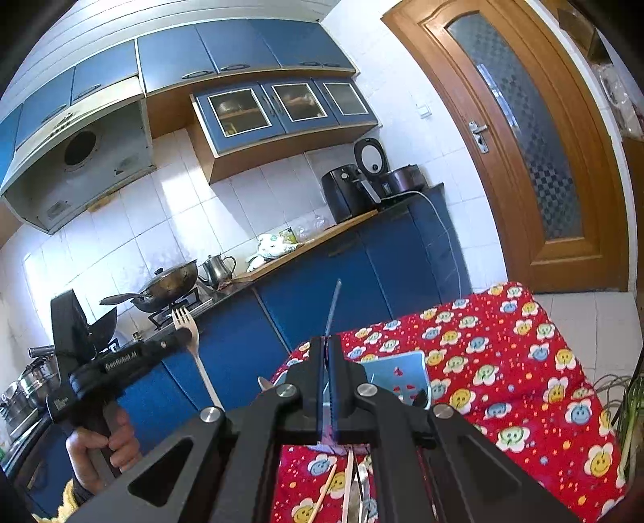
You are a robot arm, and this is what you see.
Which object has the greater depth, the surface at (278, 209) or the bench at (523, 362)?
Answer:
surface at (278, 209)
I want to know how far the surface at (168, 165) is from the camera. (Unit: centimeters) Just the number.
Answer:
103.1
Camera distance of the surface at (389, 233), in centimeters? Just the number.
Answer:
107.3
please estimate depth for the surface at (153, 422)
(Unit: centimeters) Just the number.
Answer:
55.7
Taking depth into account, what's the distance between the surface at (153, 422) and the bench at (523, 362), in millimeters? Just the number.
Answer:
947
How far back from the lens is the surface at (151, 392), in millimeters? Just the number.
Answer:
571
